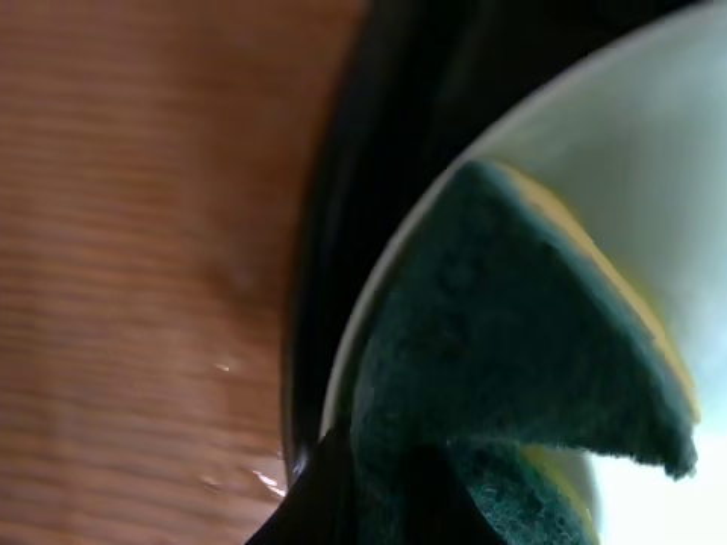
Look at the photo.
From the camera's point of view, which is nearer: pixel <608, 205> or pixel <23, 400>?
Pixel <608, 205> is closest.

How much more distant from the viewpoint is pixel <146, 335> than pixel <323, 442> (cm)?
4 cm, approximately.

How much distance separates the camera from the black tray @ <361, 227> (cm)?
It's roughly 11 cm from the lens.

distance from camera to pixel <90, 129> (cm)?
About 11 cm.

